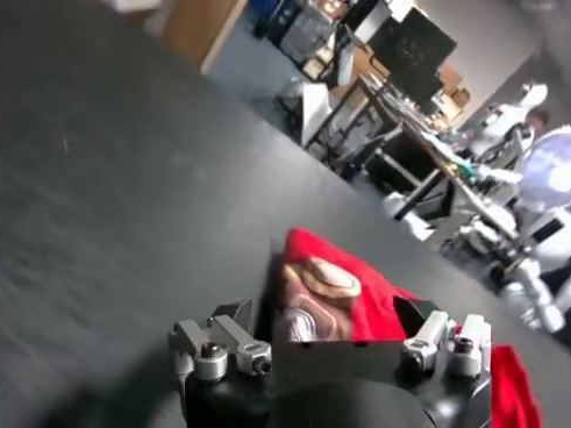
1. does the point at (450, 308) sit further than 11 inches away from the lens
yes
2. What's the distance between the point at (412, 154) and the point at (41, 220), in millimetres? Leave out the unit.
3985
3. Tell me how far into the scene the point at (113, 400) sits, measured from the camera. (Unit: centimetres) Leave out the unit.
16.3
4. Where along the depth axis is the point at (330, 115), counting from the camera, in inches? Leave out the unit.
123.9
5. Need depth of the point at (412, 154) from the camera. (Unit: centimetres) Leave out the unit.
386.8
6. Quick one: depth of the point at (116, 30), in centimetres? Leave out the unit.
43.0
